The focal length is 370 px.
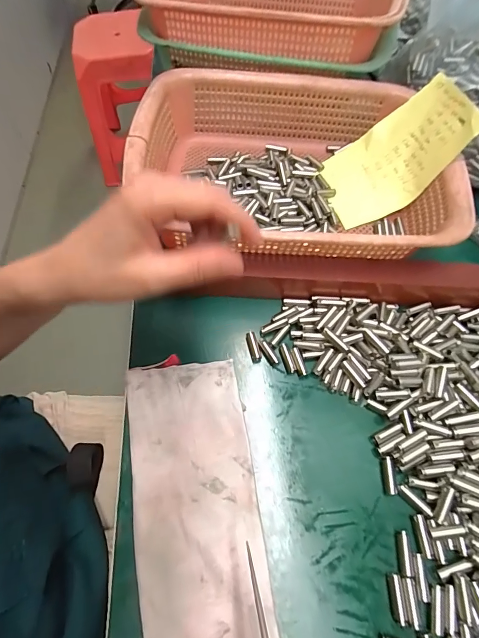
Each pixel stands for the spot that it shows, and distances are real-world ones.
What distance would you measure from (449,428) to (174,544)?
0.213 metres

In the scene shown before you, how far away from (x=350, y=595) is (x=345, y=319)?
0.622ft

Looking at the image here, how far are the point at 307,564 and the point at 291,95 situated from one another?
0.424 metres

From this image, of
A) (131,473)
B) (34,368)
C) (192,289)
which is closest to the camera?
(131,473)

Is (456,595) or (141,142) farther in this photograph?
(141,142)

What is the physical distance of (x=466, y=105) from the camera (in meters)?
0.329

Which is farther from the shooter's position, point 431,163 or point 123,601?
point 431,163

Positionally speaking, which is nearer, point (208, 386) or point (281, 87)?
point (208, 386)

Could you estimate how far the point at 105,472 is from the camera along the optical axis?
399 millimetres

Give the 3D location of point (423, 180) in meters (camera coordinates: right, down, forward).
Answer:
(0.177, -0.136, 0.357)

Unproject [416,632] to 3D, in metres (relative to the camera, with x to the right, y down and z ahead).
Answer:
(0.106, 0.188, 0.240)

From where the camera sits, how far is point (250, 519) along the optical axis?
0.262 meters

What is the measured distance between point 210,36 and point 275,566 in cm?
49.8

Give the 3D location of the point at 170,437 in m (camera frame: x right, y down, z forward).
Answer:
(-0.054, 0.089, 0.283)

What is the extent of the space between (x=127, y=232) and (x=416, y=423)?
0.252 meters

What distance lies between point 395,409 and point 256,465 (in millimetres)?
115

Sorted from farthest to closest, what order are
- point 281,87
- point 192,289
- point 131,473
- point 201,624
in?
point 281,87 → point 192,289 → point 131,473 → point 201,624

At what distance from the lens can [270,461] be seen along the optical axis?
0.930 ft

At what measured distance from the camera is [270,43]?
382 millimetres

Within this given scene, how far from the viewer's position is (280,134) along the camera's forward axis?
1.398ft

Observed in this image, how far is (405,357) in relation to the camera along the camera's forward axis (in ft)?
0.984

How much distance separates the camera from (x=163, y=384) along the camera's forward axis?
0.990 ft

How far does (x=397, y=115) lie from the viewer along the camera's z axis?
0.387 metres
